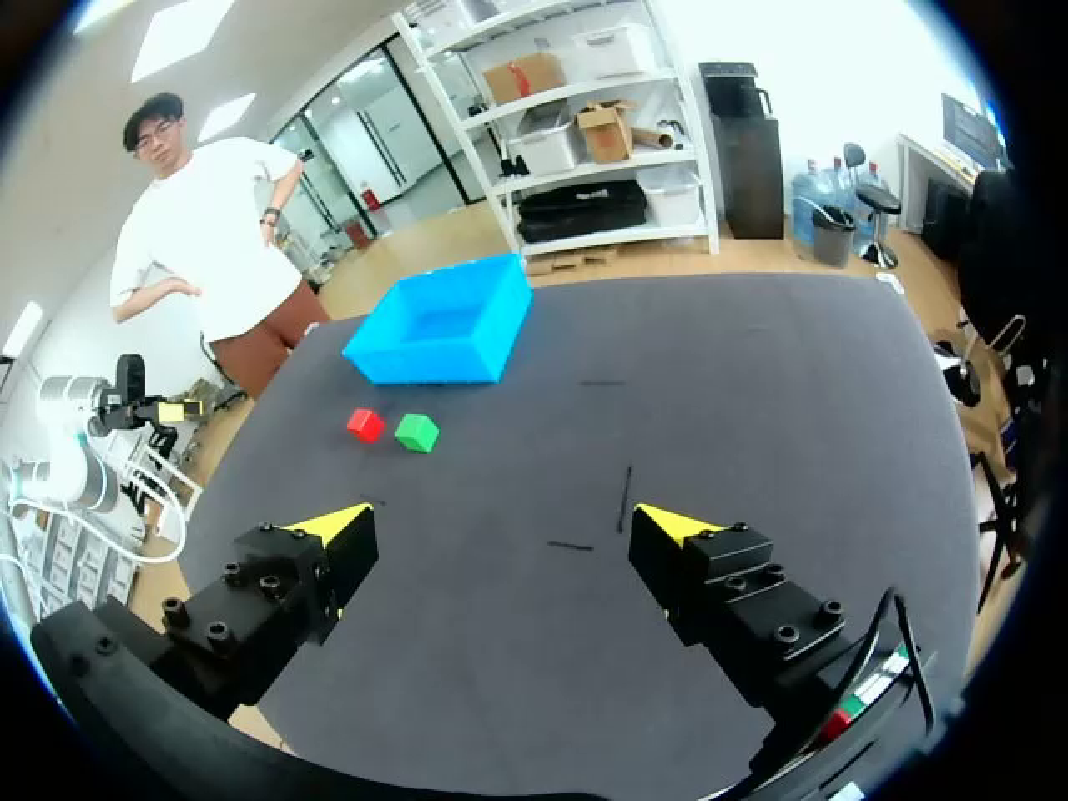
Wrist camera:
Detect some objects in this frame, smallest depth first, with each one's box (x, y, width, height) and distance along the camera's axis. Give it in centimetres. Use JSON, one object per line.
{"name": "green cube", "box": [395, 414, 44, 40], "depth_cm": 36.2}
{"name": "red cube", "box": [347, 409, 38, 33], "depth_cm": 41.0}
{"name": "blue plastic bin", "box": [342, 254, 190, 130], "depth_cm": 52.1}
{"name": "black cabinet", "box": [713, 115, 71, 124], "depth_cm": 110.2}
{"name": "cardboard box", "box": [577, 100, 55, 64], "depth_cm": 121.2}
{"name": "white metal shelf", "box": [492, 145, 204, 52], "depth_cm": 126.7}
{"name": "white storage box", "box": [509, 100, 75, 75], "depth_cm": 131.4}
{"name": "white storage box", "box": [636, 165, 65, 62], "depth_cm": 139.2}
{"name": "white metal shelf", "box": [521, 217, 188, 38], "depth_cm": 157.5}
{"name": "black bag", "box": [517, 180, 129, 62], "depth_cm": 173.6}

